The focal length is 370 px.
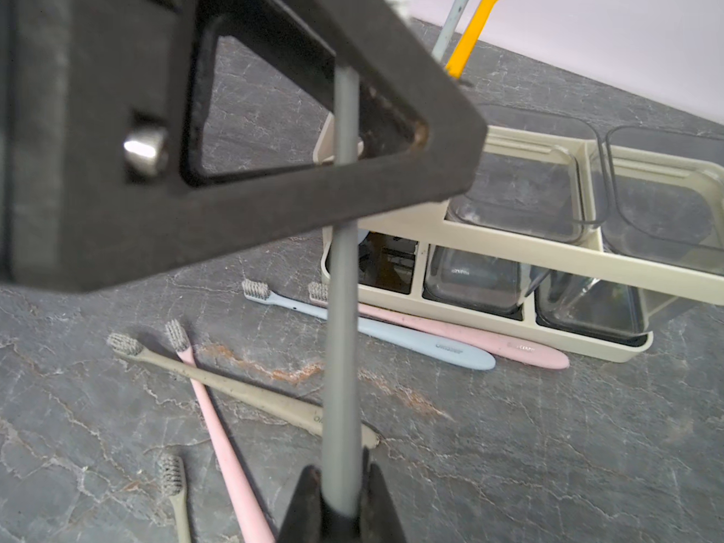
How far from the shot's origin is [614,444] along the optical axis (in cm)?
24.1

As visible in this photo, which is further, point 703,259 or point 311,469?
point 703,259

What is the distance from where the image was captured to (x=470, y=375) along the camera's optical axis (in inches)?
10.13

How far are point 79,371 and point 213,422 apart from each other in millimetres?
107

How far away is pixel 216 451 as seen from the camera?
0.215m

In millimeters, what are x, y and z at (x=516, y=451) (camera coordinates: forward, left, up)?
(235, -94, -104)

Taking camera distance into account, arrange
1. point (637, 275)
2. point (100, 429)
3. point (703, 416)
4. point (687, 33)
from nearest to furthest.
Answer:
point (637, 275) < point (100, 429) < point (703, 416) < point (687, 33)

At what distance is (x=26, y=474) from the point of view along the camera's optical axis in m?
0.206

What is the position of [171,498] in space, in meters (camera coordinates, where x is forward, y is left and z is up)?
(0.201, 0.110, -0.122)

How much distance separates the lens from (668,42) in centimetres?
40.4

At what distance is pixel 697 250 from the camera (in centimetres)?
19.4

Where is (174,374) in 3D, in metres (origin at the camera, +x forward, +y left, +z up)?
(0.243, 0.130, -0.066)

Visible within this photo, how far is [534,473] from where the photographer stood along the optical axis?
0.752 ft

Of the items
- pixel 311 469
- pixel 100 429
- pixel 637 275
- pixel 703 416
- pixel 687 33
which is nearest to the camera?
pixel 311 469

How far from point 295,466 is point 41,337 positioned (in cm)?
20.6

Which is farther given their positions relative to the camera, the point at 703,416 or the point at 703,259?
the point at 703,416

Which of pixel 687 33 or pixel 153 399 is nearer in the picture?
pixel 153 399

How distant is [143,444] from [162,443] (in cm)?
1.2

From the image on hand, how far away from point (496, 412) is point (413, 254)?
116mm

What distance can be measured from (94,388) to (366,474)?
23.6cm

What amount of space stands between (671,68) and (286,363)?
1.582ft

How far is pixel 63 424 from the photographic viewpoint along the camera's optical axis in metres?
0.222

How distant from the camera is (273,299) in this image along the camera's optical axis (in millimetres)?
271
